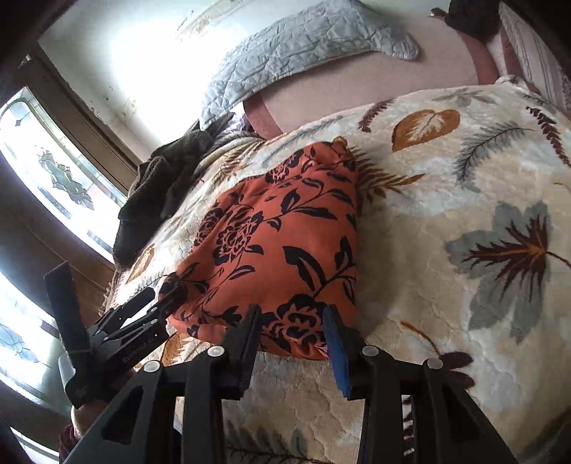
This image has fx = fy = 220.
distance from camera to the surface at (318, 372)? 0.164 meters
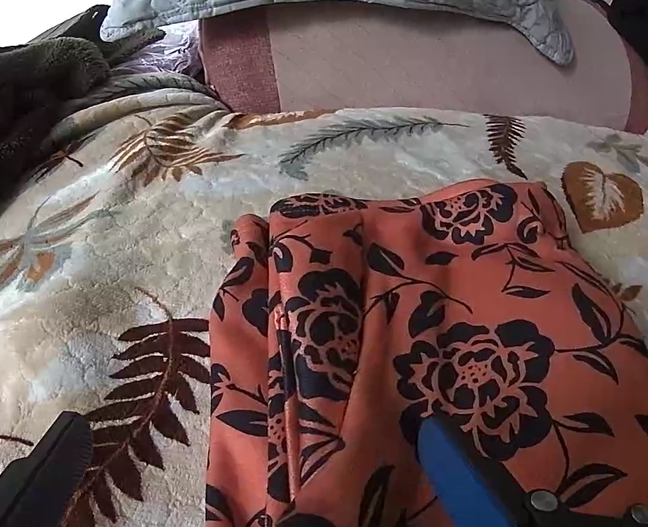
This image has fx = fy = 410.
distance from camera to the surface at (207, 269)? 0.280 meters
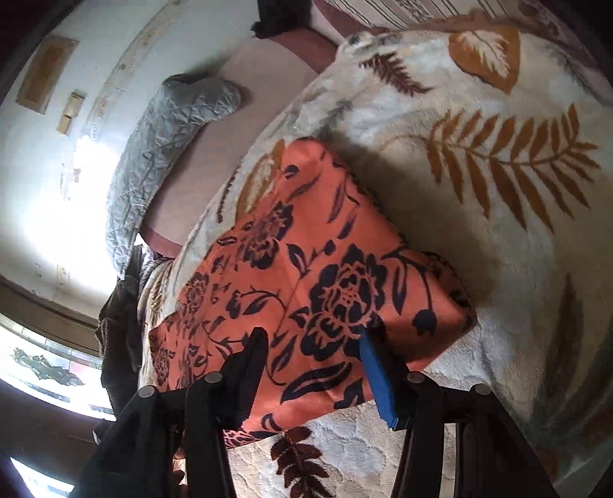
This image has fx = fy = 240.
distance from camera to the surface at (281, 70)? 0.412 meters
